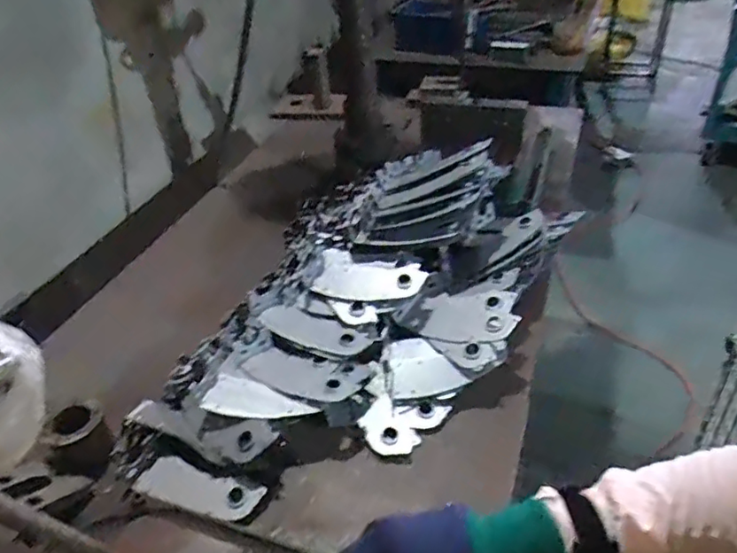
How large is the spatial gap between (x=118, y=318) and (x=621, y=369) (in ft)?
4.428

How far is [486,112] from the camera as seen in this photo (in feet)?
3.998

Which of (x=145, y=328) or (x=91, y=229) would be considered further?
(x=91, y=229)

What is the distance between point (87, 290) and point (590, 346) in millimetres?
1402

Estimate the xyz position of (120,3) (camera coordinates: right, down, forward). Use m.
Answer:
(-0.617, -0.679, 1.459)

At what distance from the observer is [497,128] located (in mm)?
1236

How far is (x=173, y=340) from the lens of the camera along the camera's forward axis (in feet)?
4.354

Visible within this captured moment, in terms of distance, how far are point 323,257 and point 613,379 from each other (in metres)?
1.123

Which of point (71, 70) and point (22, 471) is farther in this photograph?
point (71, 70)

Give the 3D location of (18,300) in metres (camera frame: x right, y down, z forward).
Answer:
(-0.809, 0.056, 1.351)

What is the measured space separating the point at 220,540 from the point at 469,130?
94.3 cm

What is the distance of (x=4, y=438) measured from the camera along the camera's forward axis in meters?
0.127

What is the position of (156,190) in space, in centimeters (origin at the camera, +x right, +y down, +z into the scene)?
(-63.1, -25.7, 174.0)

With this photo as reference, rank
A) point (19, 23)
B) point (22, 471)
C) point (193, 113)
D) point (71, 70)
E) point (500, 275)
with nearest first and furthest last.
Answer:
1. point (22, 471)
2. point (500, 275)
3. point (19, 23)
4. point (71, 70)
5. point (193, 113)

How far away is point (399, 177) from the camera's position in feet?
3.363

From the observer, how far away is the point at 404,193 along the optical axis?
908mm

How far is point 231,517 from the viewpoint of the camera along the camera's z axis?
2.321 feet

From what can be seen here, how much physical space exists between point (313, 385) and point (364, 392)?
0.281 ft

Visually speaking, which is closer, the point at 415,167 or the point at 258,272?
the point at 415,167

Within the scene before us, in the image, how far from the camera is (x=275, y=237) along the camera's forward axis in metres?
1.393

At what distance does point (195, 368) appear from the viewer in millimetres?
814

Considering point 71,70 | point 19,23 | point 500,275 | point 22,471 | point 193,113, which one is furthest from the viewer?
point 193,113

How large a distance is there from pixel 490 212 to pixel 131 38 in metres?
1.073
